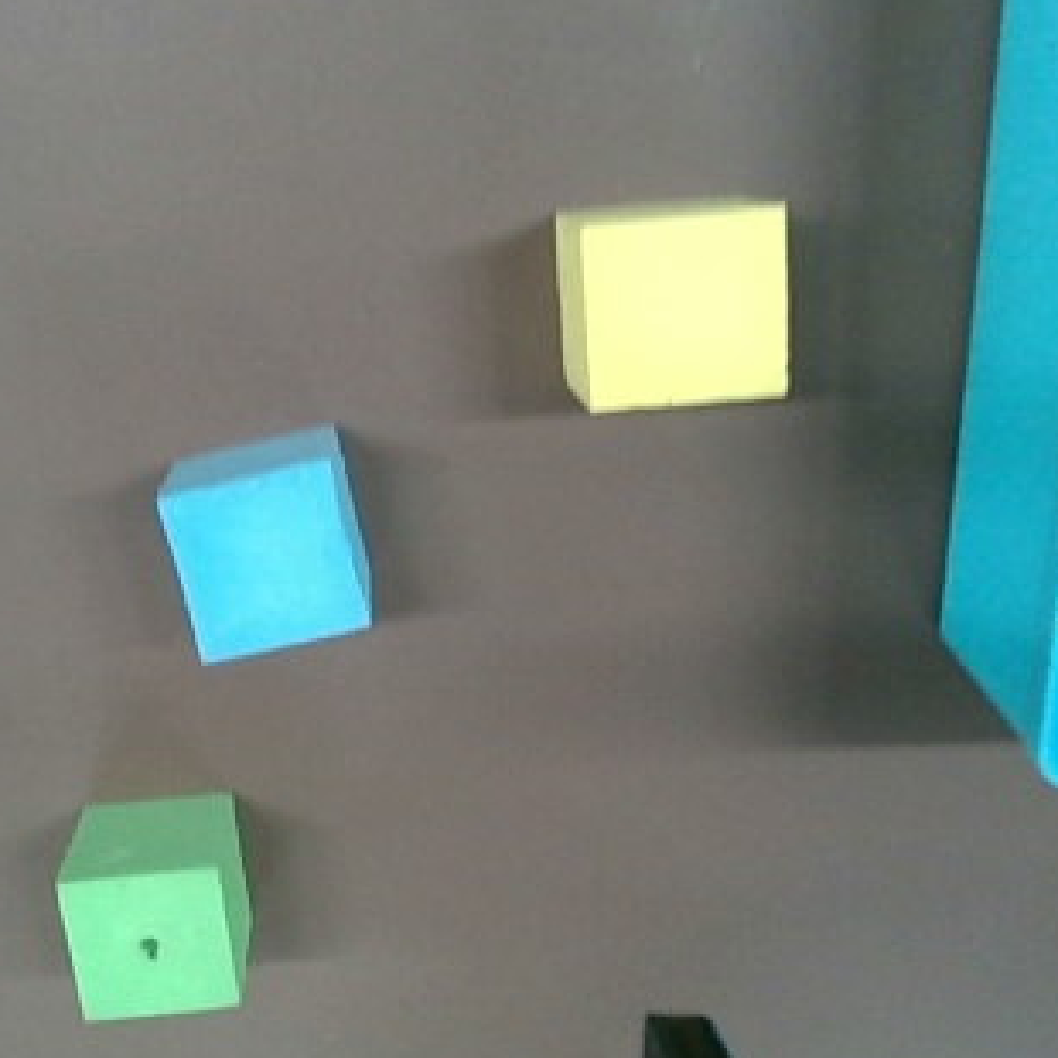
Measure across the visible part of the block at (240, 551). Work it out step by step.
True size: about 6.2 cm
Edges: (175, 567), (355, 524)
Size in pixels = sqrt((355 - 175)^2 + (567 - 524)^2) = 185 px
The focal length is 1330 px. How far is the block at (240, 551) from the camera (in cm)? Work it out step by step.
Distance = focal length * true size / size in pixels = 1330 * 6.2 / 185 = 44.6 cm
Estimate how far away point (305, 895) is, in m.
0.547
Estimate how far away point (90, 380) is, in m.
0.483
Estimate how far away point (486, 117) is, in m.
0.454
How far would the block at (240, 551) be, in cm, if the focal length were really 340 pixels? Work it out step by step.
Distance = focal length * true size / size in pixels = 340 * 6.2 / 185 = 11.4 cm
